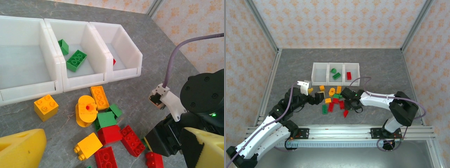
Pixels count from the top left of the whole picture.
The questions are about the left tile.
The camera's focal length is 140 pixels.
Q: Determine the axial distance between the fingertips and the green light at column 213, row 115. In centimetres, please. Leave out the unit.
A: 6.8
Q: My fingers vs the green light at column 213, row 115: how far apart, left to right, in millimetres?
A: right by 125
